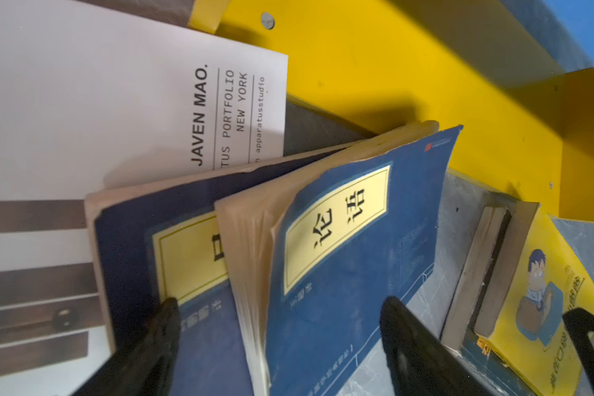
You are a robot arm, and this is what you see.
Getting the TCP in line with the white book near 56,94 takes eight centimetres to the left and six centimetres up.
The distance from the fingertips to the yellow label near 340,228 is six centimetres.
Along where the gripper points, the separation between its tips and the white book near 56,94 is four centimetres.
